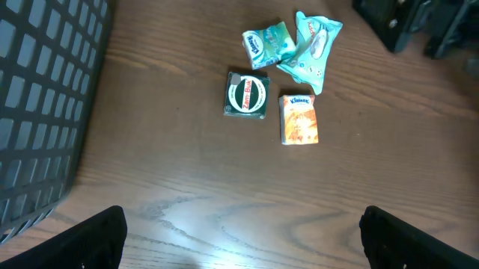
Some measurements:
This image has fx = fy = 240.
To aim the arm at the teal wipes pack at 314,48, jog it 4.3 in right and 1.1 in up.
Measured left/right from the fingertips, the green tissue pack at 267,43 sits 1.5 in right.
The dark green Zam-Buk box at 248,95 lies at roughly 14.2 in from the camera.
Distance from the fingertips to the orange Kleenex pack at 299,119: 11.0 in.
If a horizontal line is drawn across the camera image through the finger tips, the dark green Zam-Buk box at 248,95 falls above it.
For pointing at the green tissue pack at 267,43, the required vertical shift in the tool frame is up.
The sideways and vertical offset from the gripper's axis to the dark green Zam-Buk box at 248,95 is 0.4 in right and 1.3 in down.
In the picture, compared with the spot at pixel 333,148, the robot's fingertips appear lower.
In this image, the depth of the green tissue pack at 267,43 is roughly 14.1 in.
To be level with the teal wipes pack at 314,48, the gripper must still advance 12.4 in.
